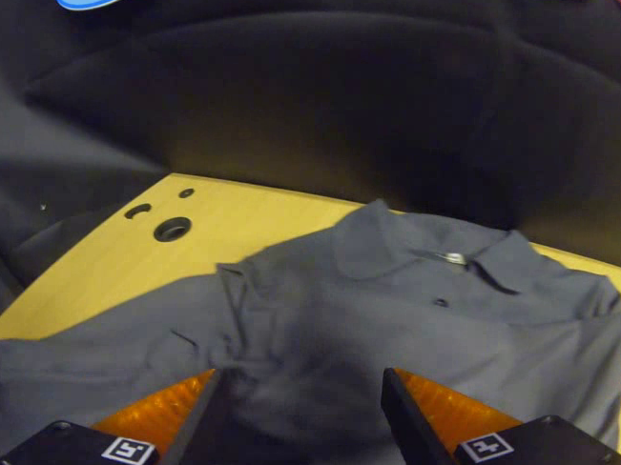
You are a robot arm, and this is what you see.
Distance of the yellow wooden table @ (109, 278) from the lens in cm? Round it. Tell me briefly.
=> I'd estimate 30 centimetres.
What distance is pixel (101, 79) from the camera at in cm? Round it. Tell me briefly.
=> Depth: 25 centimetres.
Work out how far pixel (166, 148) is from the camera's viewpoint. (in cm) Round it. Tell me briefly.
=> Estimated at 38 centimetres.
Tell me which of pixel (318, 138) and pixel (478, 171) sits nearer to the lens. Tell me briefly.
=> Should be pixel (478, 171).
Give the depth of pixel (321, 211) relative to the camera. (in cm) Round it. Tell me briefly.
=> Close to 36 centimetres.
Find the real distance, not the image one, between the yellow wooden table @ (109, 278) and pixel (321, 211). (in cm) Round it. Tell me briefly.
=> It's about 28 centimetres.
